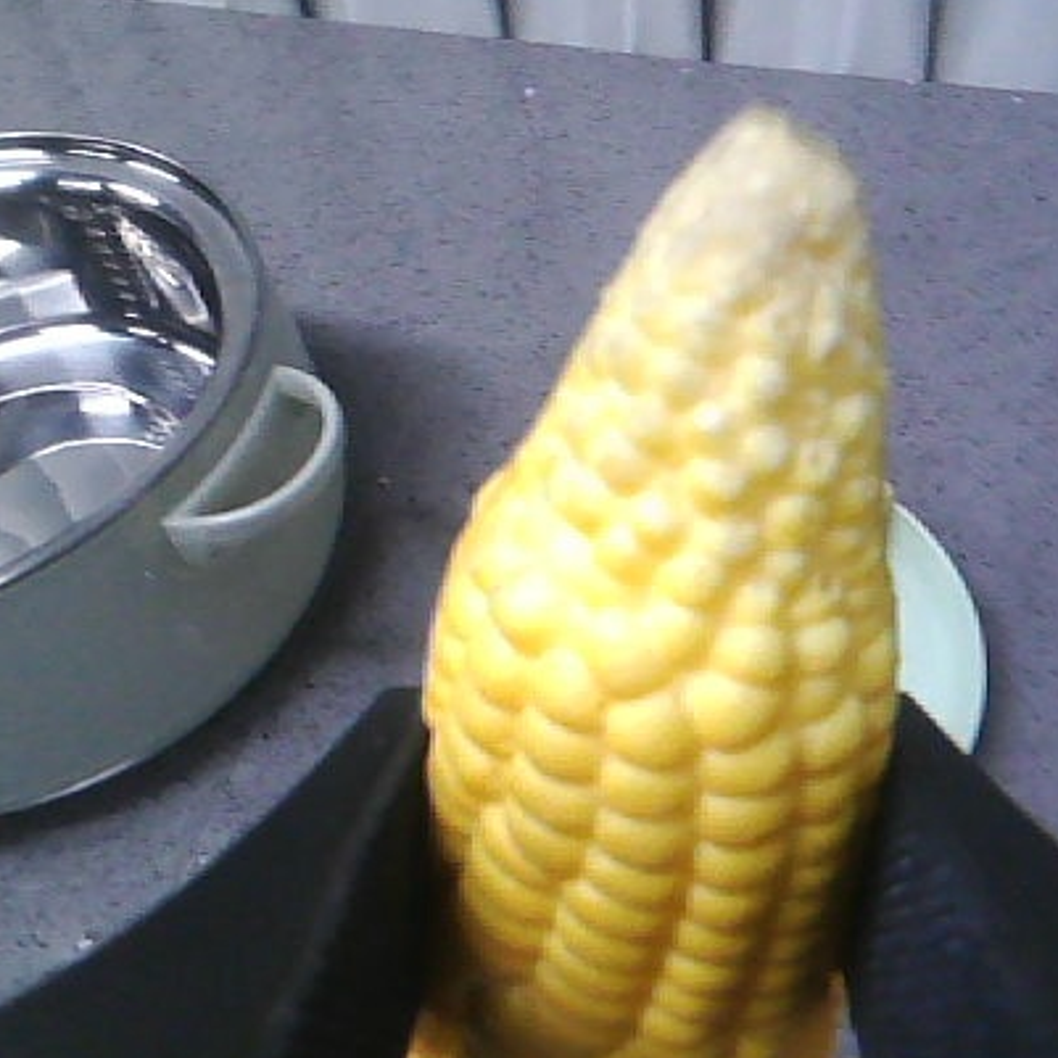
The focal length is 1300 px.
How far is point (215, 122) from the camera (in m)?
0.755
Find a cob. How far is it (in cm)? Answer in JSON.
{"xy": [660, 684], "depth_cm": 9.2}
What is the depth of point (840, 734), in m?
0.097
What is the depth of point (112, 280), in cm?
54.8
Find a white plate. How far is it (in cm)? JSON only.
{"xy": [943, 647], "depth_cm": 48.9}
